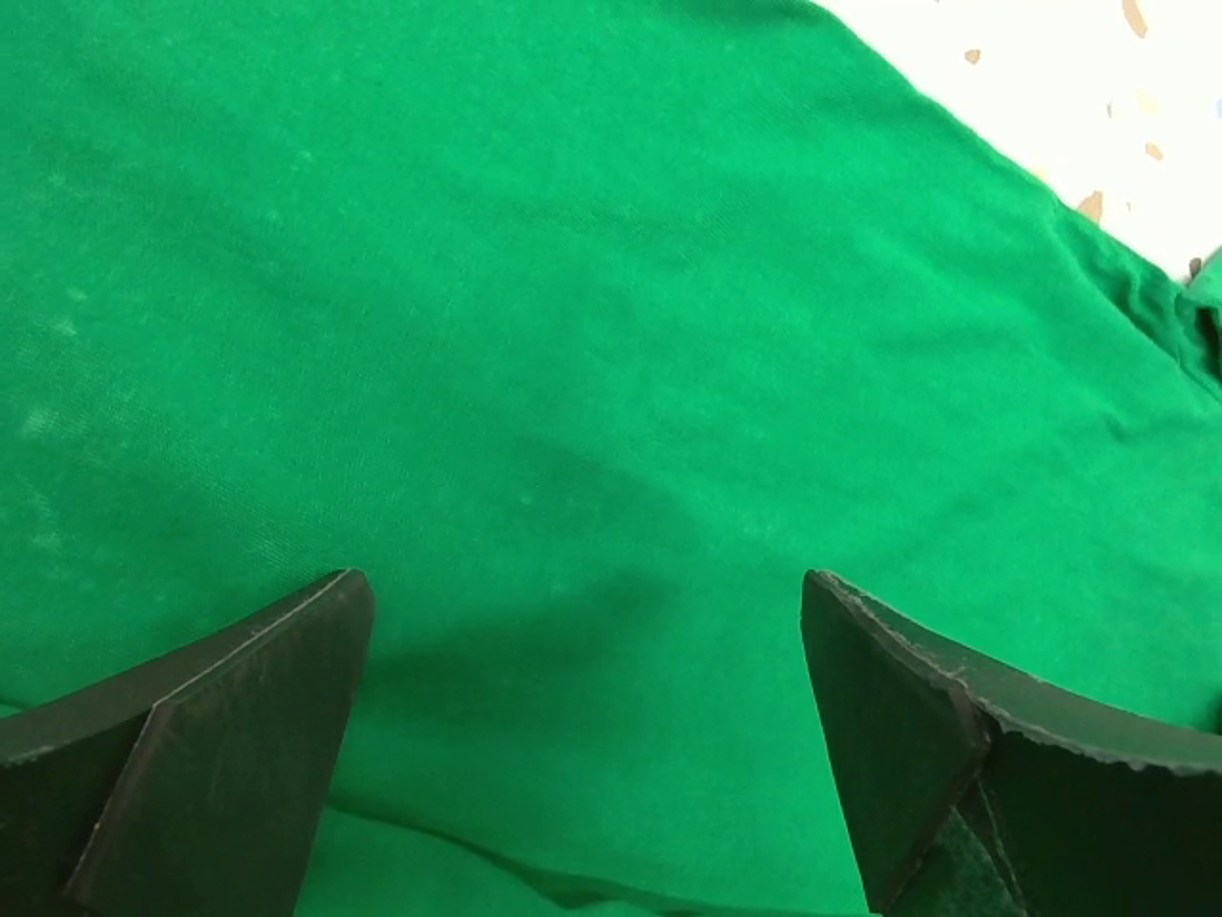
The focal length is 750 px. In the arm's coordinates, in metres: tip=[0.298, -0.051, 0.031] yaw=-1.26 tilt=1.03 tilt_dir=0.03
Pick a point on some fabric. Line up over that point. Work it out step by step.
Fabric: pixel (583, 319)
Spot straight below the gripper: (556, 585)
Error right in the picture ≈ 0.007 m
Error up in the picture ≈ 0.061 m
Picture right, in the arm's axes = (cos(yaw), sin(yaw)) = (cos(-1.26), sin(-1.26)) = (0.306, -0.952)
Picture up, in the arm's axes = (-sin(yaw), cos(yaw)) = (0.952, 0.306)
Move = error right × picture right + error up × picture up = 0.007 × (0.306, -0.952) + 0.061 × (0.952, 0.306) = (0.060, 0.012) m
New position = tip + move = (0.298, -0.051) + (0.060, 0.012) = (0.358, -0.039) m
Length of the move = √(0.060² + 0.012²) = 0.061 m
Lined up before moving (within 0.02 m)? 0.061 ≥ 0.02, so no
